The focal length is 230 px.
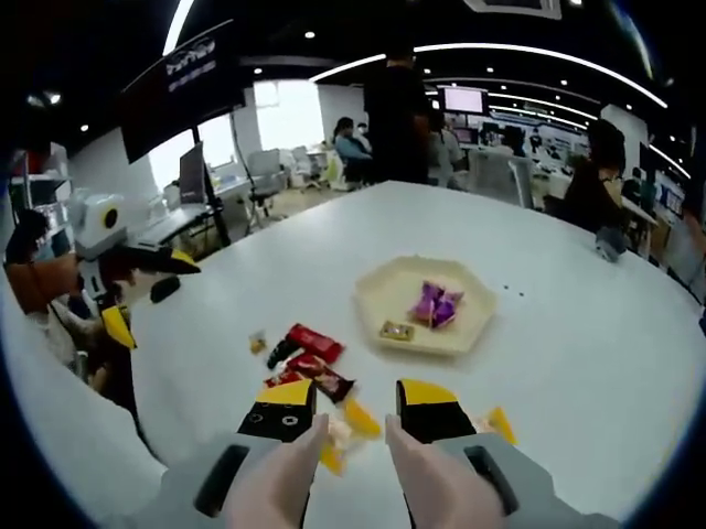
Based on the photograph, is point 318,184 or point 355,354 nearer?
point 355,354

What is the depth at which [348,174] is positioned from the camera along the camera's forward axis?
2.49 meters

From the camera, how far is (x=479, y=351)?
269mm

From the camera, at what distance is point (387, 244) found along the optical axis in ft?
1.76

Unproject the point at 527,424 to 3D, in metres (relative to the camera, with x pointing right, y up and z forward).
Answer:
(0.191, -0.170, 0.166)

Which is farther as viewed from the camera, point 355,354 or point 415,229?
point 415,229

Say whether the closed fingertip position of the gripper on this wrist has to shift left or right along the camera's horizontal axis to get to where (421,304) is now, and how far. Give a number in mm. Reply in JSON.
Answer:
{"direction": "right", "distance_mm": 83}

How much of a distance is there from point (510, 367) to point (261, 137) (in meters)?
5.36

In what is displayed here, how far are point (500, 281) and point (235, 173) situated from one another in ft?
16.33

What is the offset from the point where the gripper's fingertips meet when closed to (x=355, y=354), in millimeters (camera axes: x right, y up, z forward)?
(-13, -51, 165)

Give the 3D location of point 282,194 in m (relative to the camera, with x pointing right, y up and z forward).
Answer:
(-1.492, 1.588, 4.370)

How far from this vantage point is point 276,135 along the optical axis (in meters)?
4.26

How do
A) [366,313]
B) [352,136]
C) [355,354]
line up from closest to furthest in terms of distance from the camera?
[355,354] < [366,313] < [352,136]

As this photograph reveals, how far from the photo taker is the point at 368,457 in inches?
6.99

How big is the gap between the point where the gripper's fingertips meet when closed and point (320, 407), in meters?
0.15

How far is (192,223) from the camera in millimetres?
624

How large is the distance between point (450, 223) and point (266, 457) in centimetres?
66.8

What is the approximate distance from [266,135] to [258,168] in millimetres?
2352

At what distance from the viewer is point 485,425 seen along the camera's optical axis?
6.81 inches

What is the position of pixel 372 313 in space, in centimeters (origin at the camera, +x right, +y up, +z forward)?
(2.3, -6.0, 34.2)

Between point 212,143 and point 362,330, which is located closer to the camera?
point 362,330

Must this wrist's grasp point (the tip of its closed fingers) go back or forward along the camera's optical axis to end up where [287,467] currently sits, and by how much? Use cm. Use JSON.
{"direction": "back", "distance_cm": 8.3}

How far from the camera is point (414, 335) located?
0.30 meters

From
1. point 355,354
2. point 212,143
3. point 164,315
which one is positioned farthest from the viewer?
point 212,143

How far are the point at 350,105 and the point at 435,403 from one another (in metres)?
6.80

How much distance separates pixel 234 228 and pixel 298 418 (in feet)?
9.17

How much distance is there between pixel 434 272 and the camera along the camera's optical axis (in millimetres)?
403
